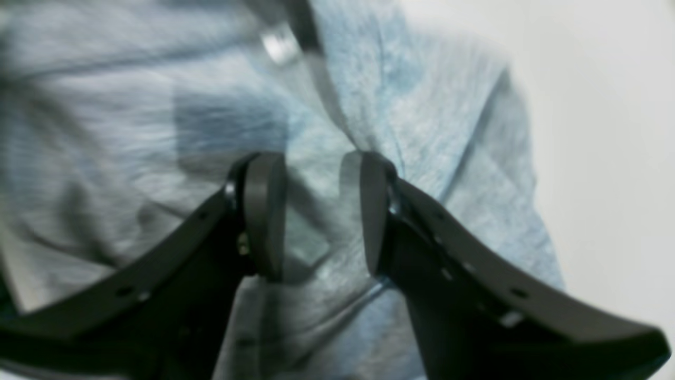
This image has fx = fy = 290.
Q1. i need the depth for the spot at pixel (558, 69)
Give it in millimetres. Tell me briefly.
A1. 130 millimeters.

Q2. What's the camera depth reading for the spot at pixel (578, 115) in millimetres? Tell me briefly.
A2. Looks like 133 millimeters.

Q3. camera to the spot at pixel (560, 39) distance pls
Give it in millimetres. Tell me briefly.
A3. Looks like 127 millimeters.

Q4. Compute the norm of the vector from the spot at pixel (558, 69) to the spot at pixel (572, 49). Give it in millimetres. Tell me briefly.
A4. Around 10 millimeters.

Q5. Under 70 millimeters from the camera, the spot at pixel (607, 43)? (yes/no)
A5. no

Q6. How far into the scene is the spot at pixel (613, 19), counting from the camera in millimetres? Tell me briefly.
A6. Close to 124 millimeters.

